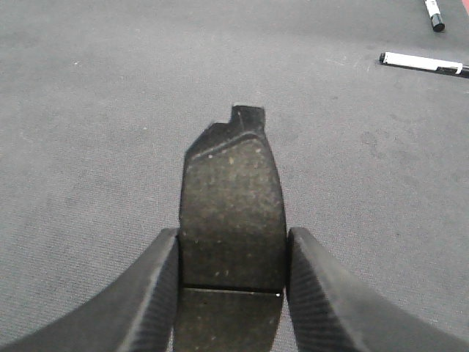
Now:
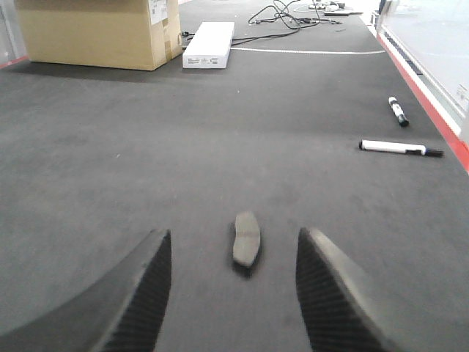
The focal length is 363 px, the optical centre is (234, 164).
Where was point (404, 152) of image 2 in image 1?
[434, 70]
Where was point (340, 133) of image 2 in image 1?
[358, 38]
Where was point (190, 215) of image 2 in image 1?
[163, 155]
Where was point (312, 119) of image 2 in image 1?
[325, 17]
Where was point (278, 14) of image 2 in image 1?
out of view
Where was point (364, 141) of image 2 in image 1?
[387, 52]
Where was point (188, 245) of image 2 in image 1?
[159, 198]
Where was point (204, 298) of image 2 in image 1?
hidden
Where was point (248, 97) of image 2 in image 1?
out of view
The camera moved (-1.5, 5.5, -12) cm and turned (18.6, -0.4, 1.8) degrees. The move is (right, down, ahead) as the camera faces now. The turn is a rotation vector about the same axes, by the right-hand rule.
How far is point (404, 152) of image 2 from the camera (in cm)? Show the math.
In image 1: (434, 70)
Lens distortion: small
Without the rotation = (434, 70) rotated by (-18.6, 0.4, -1.8) degrees = (430, 184)
Disparity in y = 184 - 152 = 32 px
Pixels from centre = 184 - 164 = 20 px
Depth = (focal length * move down - pixels from centre * move ahead) / disparity = (363 * 5.5 - 20 * (-12)) / 32 = (1996.5 - (-240)) / 32 = 2236.5 / 32 = 69.9 cm
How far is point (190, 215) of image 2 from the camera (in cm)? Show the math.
In image 1: (163, 155)
Lens distortion: small
Without the rotation = (163, 155) rotated by (-18.6, 0.4, -1.8) degrees = (164, 279)
Disparity in y = 279 - 215 = 64 px
Pixels from centre = 279 - 164 = 115 px
Depth = (focal length * move down - pixels from centre * move ahead) / disparity = (363 * 5.5 - 115 * (-12)) / 64 = (1996.5 - (-1380)) / 64 = 3376.5 / 64 = 52.8 cm
